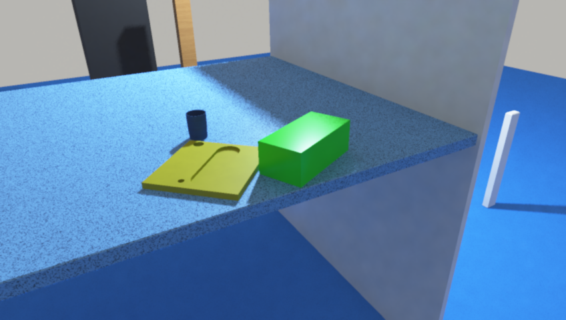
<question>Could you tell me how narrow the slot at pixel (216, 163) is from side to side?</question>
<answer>Roughly 5.0 centimeters.</answer>
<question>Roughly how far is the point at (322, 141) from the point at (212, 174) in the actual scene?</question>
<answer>Roughly 21.9 centimeters.</answer>
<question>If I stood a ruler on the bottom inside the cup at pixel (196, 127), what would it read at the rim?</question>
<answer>Roughly 5.8 centimeters.</answer>
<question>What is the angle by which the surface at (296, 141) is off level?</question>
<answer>Roughly 0 deg.</answer>
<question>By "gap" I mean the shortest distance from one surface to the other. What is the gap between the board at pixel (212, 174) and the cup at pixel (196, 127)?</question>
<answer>Roughly 2.4 centimeters.</answer>
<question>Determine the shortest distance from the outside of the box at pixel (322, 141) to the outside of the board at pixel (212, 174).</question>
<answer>Roughly 0.7 centimeters.</answer>
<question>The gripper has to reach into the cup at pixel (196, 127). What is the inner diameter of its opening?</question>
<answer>Roughly 4.3 centimeters.</answer>
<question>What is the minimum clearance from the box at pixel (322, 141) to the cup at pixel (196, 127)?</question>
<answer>Roughly 20.8 centimeters.</answer>
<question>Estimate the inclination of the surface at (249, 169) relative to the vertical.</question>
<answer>Roughly 89 deg.</answer>
